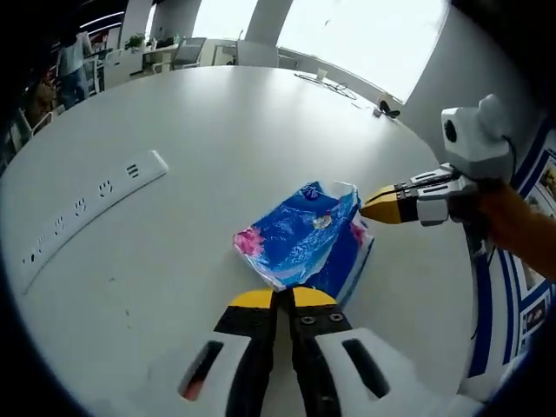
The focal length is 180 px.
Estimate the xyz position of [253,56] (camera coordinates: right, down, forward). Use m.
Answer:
(-0.187, -0.939, 0.851)

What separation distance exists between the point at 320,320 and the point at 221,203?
0.140m

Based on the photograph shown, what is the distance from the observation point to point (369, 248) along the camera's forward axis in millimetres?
191

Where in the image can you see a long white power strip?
[82,211]

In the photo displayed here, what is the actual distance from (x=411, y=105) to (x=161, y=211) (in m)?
2.086

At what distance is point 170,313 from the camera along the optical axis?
98 millimetres

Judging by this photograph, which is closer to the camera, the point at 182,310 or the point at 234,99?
the point at 182,310

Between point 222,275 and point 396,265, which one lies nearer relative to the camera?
point 222,275

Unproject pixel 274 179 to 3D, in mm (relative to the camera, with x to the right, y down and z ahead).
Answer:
(-10, -33, 220)

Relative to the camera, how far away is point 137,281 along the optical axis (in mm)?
101

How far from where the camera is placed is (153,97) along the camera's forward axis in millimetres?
290

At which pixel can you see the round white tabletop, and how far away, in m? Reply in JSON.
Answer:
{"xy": [217, 122], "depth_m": 0.272}

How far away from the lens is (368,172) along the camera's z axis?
31.4 centimetres

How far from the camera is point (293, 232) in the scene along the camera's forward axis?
0.504 ft

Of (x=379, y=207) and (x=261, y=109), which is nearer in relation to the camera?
(x=379, y=207)

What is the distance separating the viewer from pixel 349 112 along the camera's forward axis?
601mm

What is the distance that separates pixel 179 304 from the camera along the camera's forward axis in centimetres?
10.5

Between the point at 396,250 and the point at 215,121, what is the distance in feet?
1.122

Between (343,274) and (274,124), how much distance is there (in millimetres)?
283
